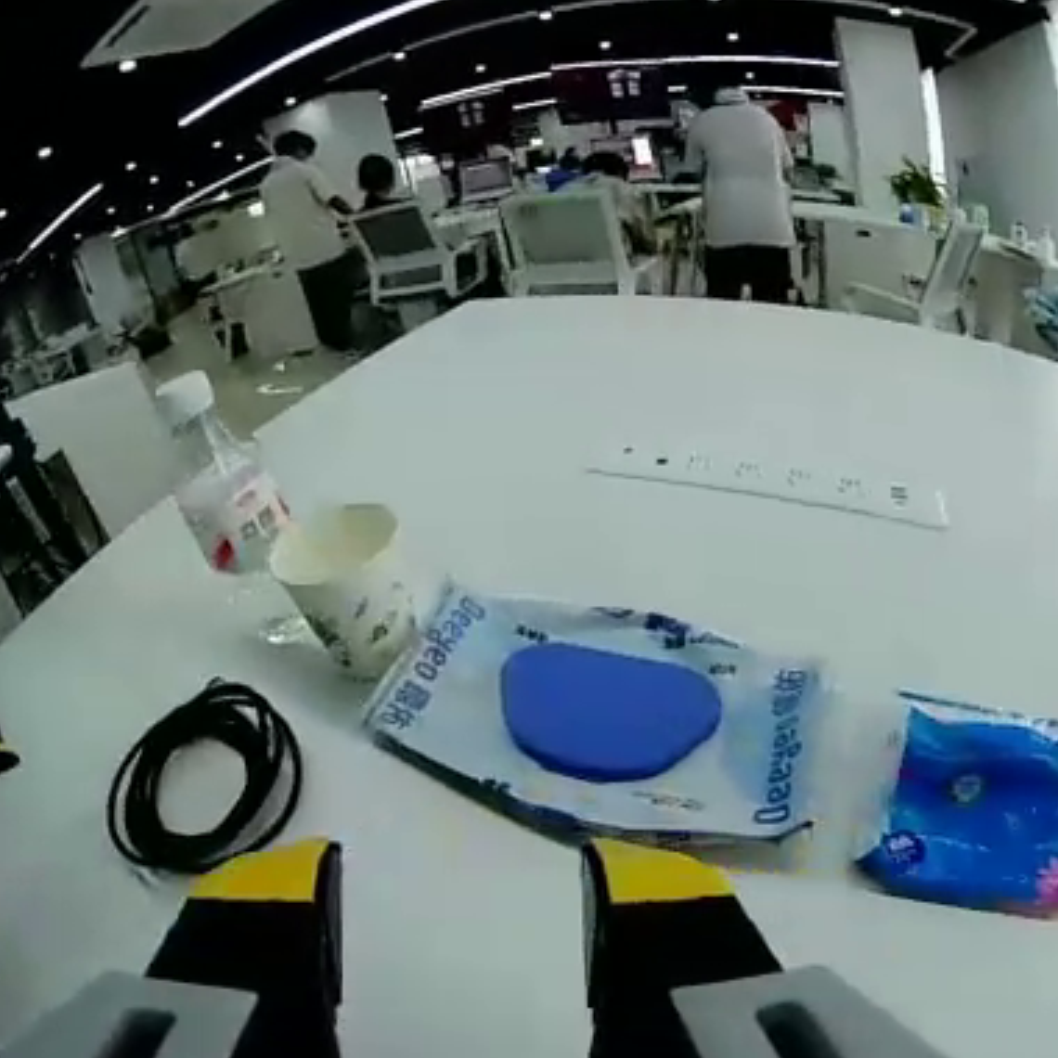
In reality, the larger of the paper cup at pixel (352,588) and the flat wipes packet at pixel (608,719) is the flat wipes packet.
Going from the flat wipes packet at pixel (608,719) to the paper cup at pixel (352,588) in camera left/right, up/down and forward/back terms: 11.9 centimeters left, 6.0 centimeters up and 2.2 centimeters forward.
